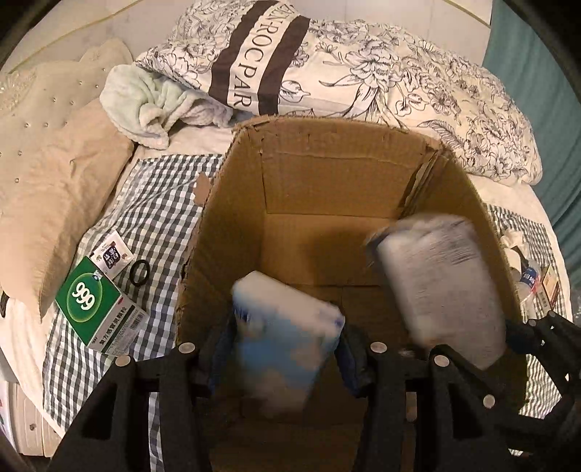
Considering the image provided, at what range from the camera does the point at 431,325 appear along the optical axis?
87mm

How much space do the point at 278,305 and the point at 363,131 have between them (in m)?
0.187

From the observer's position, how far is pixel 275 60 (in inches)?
10.90

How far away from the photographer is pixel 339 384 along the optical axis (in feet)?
0.660

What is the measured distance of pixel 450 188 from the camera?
179mm

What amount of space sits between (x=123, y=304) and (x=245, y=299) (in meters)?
0.181

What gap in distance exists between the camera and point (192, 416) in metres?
0.044

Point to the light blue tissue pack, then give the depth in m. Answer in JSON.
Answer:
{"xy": [283, 327], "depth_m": 0.089}

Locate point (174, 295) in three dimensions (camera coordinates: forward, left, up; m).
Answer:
(0.255, 0.134, -0.057)

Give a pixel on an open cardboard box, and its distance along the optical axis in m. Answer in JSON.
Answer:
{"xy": [327, 171], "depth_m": 0.236}

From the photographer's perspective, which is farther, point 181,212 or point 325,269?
point 181,212

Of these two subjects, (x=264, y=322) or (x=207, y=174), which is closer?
(x=264, y=322)

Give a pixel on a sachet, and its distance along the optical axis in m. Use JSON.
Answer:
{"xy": [108, 254], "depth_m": 0.269}

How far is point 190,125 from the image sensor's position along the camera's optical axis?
0.471 meters

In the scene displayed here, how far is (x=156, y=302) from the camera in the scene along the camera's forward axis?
0.248 meters

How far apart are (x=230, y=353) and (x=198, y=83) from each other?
1.424 ft

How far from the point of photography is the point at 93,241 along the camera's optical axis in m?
0.271

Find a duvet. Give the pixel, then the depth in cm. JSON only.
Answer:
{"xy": [363, 73], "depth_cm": 28.2}

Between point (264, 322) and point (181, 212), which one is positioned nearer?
point (264, 322)

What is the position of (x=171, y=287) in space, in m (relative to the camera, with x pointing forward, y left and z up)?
(0.260, 0.141, -0.048)

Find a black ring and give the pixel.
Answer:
(139, 272)

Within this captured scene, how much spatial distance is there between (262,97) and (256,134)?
194mm
